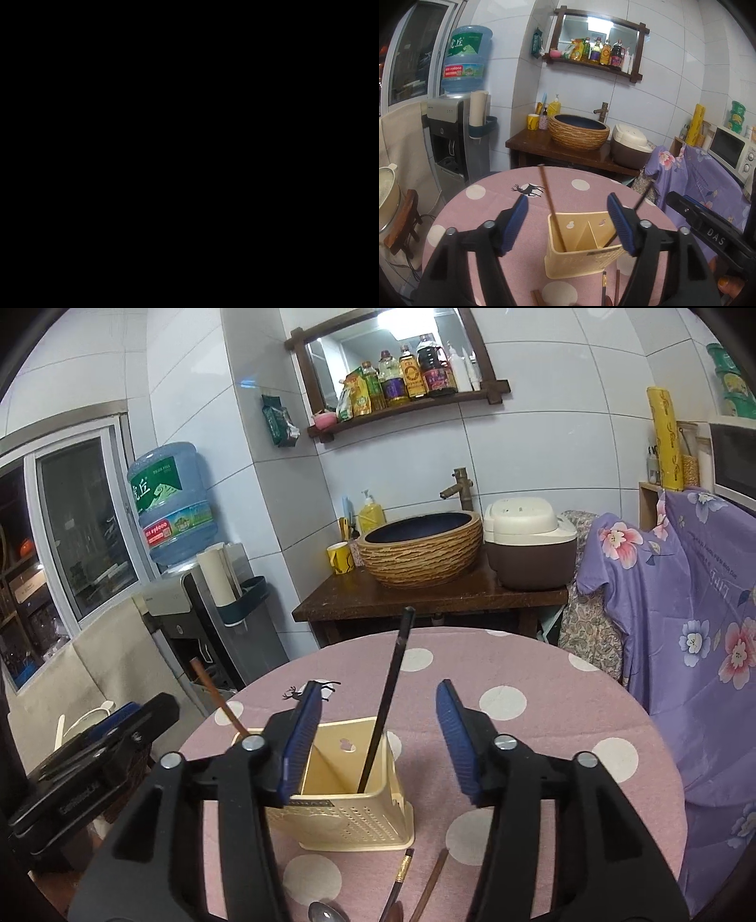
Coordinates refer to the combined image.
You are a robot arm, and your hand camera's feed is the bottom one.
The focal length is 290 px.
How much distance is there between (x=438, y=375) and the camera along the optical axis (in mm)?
683

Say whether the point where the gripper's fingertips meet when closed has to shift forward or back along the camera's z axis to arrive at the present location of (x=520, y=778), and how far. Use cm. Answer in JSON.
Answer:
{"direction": "back", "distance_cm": 6.6}

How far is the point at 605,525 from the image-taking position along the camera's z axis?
55.1 centimetres

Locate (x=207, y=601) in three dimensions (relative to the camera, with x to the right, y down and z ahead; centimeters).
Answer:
(-50.7, -3.3, 75.8)

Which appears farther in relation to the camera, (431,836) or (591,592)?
(591,592)

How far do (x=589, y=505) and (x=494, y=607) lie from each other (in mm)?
669

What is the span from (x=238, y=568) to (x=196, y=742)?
0.62m

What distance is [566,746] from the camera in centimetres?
27.9

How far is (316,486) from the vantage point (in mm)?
1047

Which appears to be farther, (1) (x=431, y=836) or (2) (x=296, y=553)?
(2) (x=296, y=553)

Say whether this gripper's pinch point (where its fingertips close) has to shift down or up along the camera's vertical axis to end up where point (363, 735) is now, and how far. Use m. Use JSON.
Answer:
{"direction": "down", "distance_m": 0.064}

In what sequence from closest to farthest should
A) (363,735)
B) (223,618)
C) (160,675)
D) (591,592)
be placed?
1. (363,735)
2. (591,592)
3. (223,618)
4. (160,675)

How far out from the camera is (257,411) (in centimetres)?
72.2

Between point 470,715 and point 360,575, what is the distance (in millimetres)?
937

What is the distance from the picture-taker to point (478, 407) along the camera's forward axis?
79.5 cm

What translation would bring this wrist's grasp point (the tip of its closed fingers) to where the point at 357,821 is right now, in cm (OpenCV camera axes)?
(-1.7, 12.9, 5.9)

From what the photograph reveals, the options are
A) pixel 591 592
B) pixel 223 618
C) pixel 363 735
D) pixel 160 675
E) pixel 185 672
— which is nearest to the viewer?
pixel 363 735

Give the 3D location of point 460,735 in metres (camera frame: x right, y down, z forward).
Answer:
(0.028, 0.041, 0.089)

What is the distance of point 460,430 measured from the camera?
0.86 meters

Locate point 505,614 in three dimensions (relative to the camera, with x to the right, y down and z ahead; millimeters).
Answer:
(335, 2, 717)

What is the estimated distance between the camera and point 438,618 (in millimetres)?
773

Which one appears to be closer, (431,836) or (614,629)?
(431,836)

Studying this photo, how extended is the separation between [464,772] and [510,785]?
2.2 centimetres

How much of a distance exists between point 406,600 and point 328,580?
1.378ft

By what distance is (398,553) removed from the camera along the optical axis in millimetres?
723

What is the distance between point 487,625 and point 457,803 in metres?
0.55

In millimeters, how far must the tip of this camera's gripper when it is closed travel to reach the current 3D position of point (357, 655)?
461
